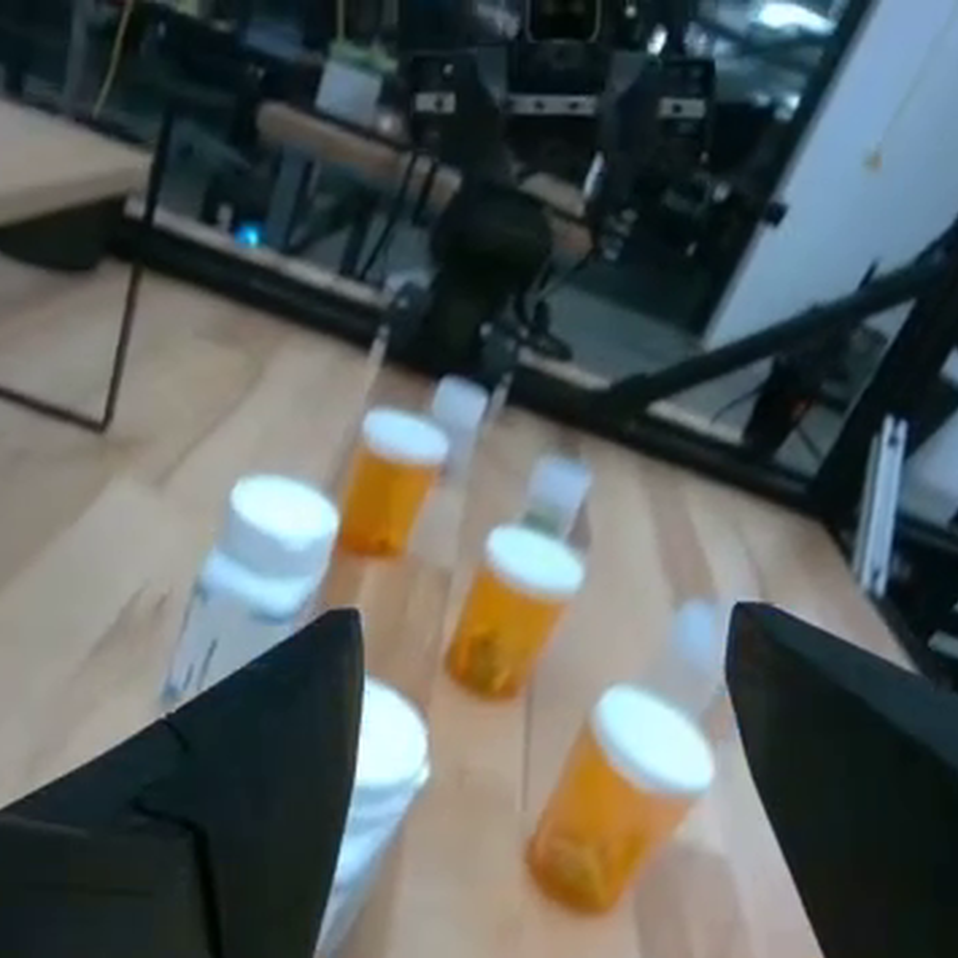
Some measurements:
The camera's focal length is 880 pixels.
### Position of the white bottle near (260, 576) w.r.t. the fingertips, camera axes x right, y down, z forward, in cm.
(-7.9, 0.9, 18.7)

